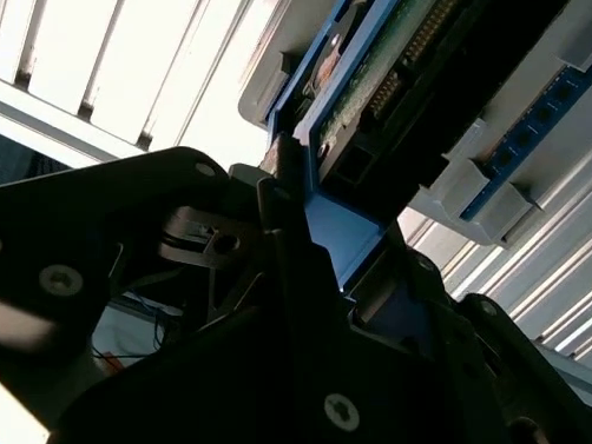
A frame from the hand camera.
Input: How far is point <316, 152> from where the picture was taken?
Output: 13.8 cm
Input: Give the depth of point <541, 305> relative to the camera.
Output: 37.6 cm
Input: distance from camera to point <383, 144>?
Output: 11.4 cm
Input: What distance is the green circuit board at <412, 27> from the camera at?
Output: 10.5 cm
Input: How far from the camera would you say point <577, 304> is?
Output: 37.7 cm
